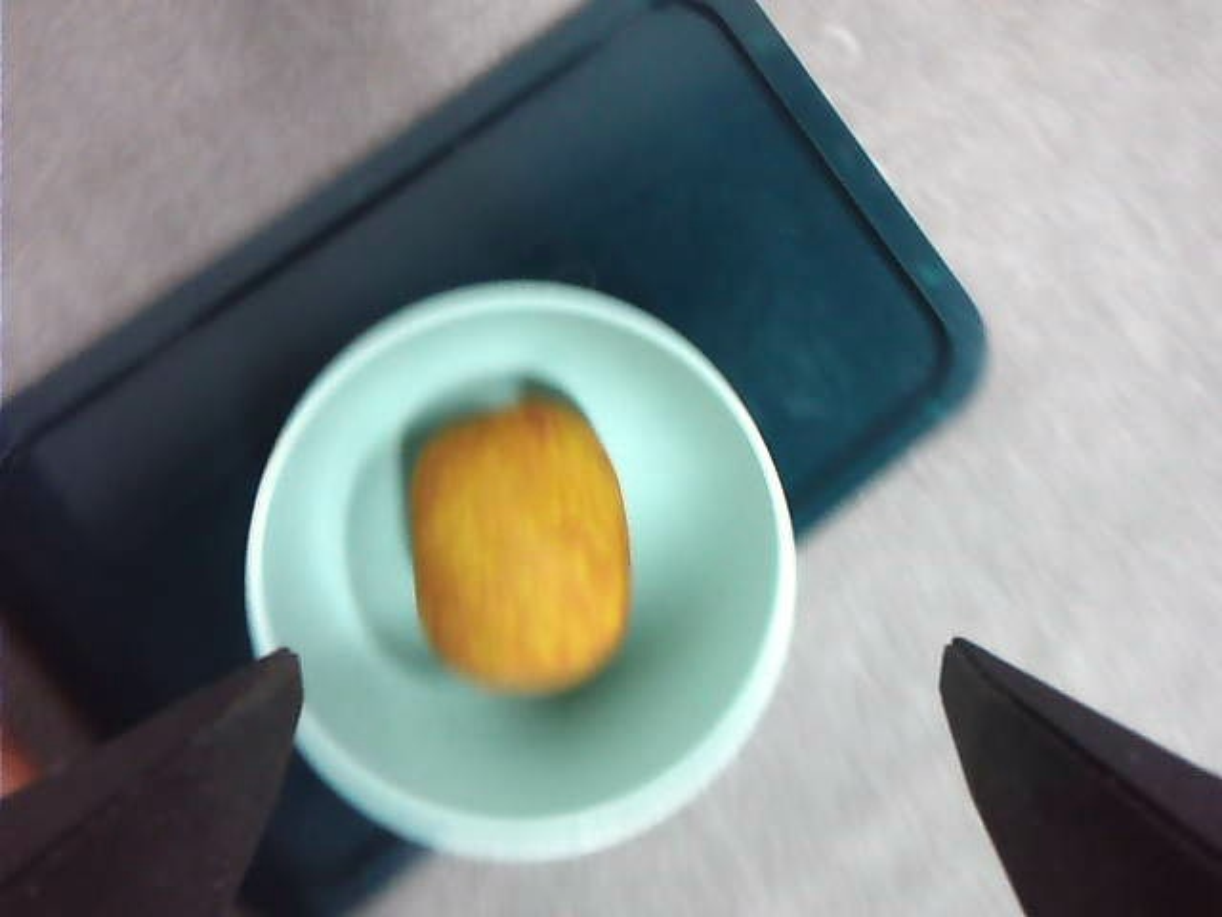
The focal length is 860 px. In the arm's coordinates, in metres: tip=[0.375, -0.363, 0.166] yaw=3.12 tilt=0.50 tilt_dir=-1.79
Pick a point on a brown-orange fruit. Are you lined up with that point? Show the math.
Brown-orange fruit: at (520, 541)
Spot straight below the gripper: (593, 627)
Offset right in the picture: about -0.018 m
Offset up in the picture: about 0.021 m
Picture right, in the arm's axes = (cos(yaw), sin(yaw)) = (cos(3.12), sin(3.12)) = (-1.000, 0.022)
Picture up, in the arm's axes = (-sin(yaw), cos(yaw)) = (-0.022, -1.000)
Move = offset right * picture right + offset up * picture up = -0.018 * (-1.000, 0.022) + 0.021 * (-0.022, -1.000) = (0.018, -0.021) m
New position = tip + move = (0.375, -0.363) + (0.018, -0.021) = (0.393, -0.384) m
Length of the move = sqrt(0.018^2 + (-0.021)^2) = 0.028 m
Lined up (within 0.02 m)? 0.028 >= 0.02, so no
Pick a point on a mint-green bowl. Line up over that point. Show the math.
Mint-green bowl: at (749, 633)
Spot straight below the gripper: (593, 627)
Offset right in the picture: about 0.038 m
Offset up in the picture: about -0.002 m
Picture right, in the arm's axes = (cos(yaw), sin(yaw)) = (cos(3.12), sin(3.12)) = (-1.000, 0.022)
Picture up, in the arm's axes = (-sin(yaw), cos(yaw)) = (-0.022, -1.000)
Move = offset right * picture right + offset up * picture up = 0.038 * (-1.000, 0.022) + (-0.002) * (-0.022, -1.000) = (-0.038, 0.003) m
New position = tip + move = (0.375, -0.363) + (-0.038, 0.003) = (0.337, -0.360) m
Length of the move = sqrt((-0.038)^2 + 0.003^2) = 0.038 m
Lined up to begin with (within 0.02 m)? 0.038 >= 0.02, so no
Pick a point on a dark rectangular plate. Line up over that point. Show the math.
Dark rectangular plate: at (764, 251)
Spot straight below the gripper: (593, 627)
Offset right in the picture: about 0.055 m
Offset up in the picture: about 0.110 m
Picture right, in the arm's axes = (cos(yaw), sin(yaw)) = (cos(3.12), sin(3.12)) = (-1.000, 0.022)
Picture up, in the arm's axes = (-sin(yaw), cos(yaw)) = (-0.022, -1.000)
Move = offset right * picture right + offset up * picture up = 0.055 * (-1.000, 0.022) + 0.110 * (-0.022, -1.000) = (-0.057, -0.109) m
New position = tip + move = (0.375, -0.363) + (-0.057, -0.109) = (0.318, -0.472) m
Length of the move = sqrt((-0.057)^2 + (-0.109)^2) = 0.123 m
Lined up to begin with (within 0.02 m)? 0.123 >= 0.02, so no
